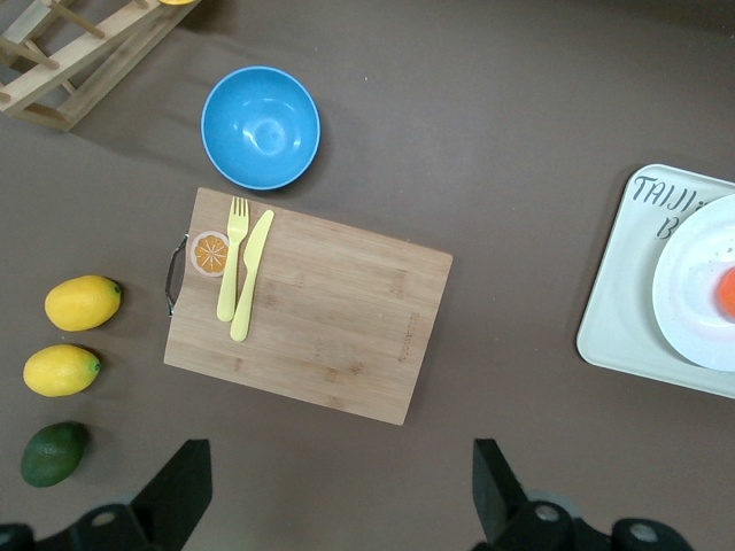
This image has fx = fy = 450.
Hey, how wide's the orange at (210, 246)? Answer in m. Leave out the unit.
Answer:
0.044
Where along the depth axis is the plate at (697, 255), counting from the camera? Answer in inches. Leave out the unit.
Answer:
22.1
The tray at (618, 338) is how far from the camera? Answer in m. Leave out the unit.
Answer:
0.580
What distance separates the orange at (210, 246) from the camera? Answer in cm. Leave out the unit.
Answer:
55.7
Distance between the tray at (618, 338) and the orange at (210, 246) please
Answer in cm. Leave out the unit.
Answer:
53.9
